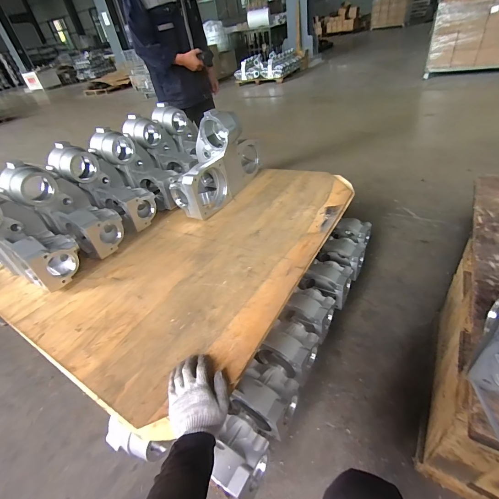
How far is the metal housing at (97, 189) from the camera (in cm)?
105.3
